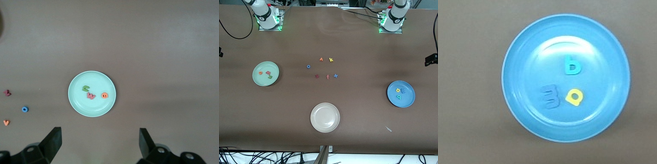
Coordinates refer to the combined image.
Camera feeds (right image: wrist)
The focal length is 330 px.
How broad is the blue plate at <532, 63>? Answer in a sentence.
It measures about 197 mm.

